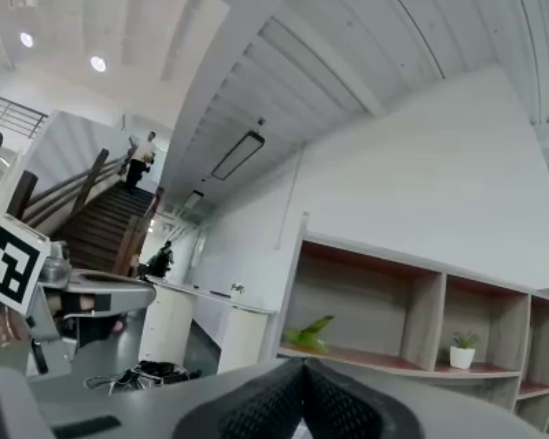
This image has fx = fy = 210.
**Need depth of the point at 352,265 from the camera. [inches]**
18.3

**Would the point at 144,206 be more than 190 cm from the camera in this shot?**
Yes.

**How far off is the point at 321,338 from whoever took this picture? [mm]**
414

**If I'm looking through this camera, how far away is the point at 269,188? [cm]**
263.4

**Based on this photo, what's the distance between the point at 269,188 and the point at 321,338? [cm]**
232.1

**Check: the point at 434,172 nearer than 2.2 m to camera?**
Yes.

